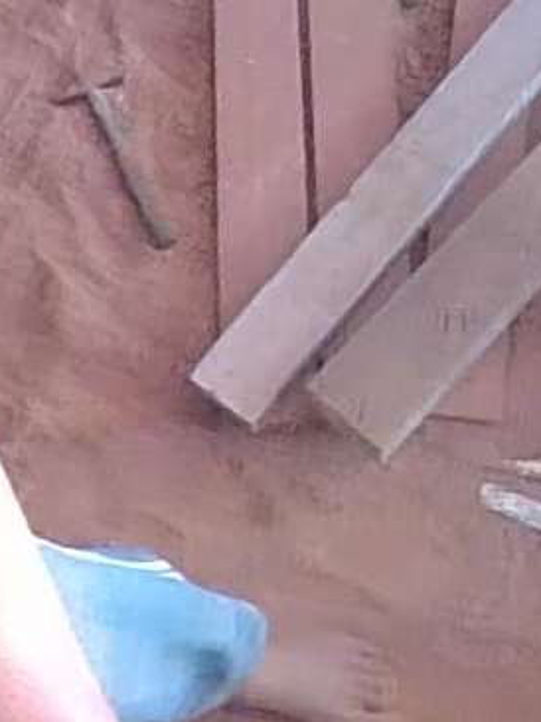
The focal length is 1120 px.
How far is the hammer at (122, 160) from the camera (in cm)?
129.5
